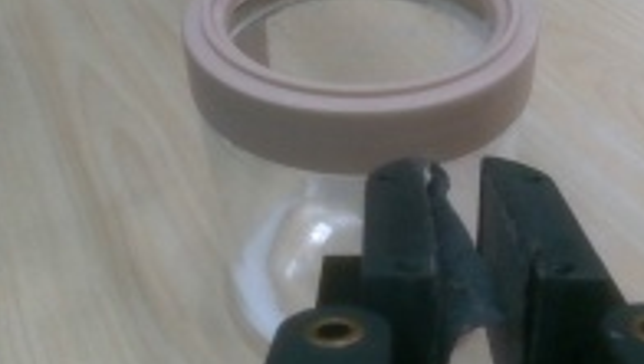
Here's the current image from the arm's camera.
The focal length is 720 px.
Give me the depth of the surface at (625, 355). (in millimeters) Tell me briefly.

Relative to the camera, the surface at (625, 355) sits at a depth of 63 millimeters.

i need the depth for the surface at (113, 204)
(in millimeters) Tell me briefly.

Along the camera's viewing axis, the surface at (113, 204) is 251 millimeters out.

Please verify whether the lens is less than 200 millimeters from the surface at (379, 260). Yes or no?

Yes

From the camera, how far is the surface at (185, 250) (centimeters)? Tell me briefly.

From the viewpoint of this photo, the surface at (185, 250) is 23.4 centimeters away.

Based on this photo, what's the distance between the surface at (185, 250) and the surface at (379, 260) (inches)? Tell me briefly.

As the crow flies, the surface at (185, 250) to the surface at (379, 260) is 6.4 inches.

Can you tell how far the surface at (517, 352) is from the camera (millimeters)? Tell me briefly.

The surface at (517, 352) appears at a camera distance of 76 millimeters.

